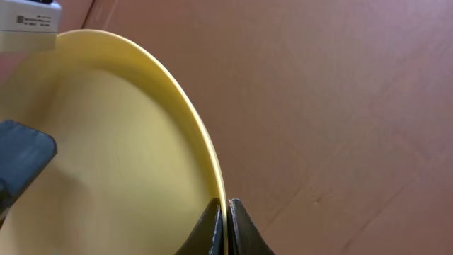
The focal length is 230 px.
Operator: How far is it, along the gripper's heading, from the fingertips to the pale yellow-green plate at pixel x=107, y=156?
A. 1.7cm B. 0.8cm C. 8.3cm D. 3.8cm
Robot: D
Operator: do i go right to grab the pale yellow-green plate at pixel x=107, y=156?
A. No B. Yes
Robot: A
